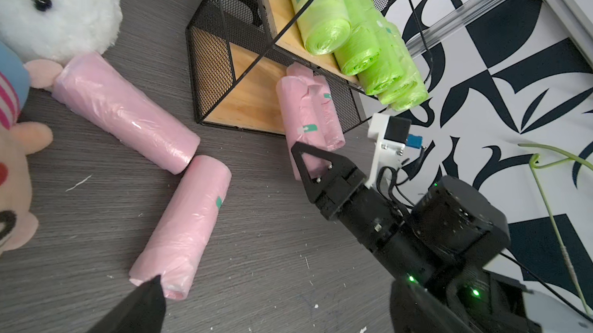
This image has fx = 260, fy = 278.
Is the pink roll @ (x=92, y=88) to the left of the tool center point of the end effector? yep
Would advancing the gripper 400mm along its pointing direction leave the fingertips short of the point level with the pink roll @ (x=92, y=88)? nope
